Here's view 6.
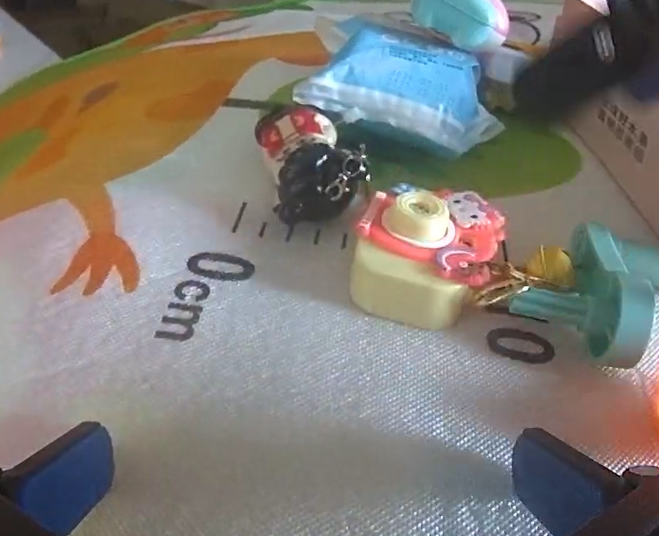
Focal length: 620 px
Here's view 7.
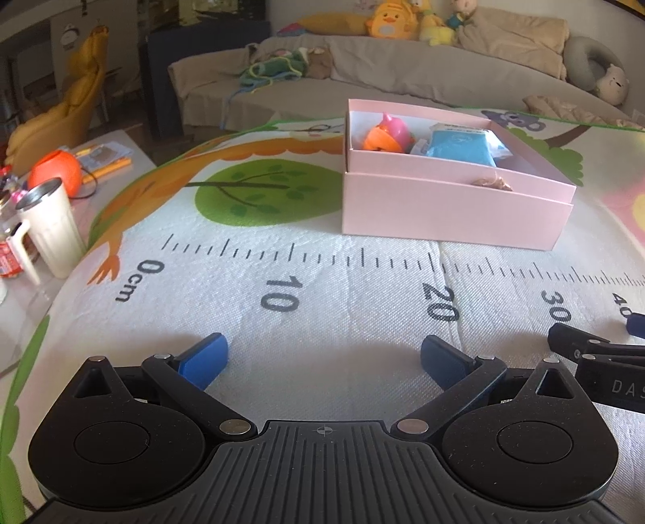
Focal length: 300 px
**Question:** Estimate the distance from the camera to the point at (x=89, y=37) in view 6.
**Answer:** Roughly 133.6 centimetres

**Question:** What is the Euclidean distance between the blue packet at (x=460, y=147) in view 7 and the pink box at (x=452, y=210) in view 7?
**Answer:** Roughly 6.7 centimetres

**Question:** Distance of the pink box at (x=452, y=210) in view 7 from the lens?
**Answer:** Roughly 20.4 centimetres

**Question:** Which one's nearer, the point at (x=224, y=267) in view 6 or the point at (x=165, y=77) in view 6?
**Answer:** The point at (x=224, y=267) in view 6

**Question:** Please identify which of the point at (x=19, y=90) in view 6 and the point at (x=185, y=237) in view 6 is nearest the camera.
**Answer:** The point at (x=185, y=237) in view 6

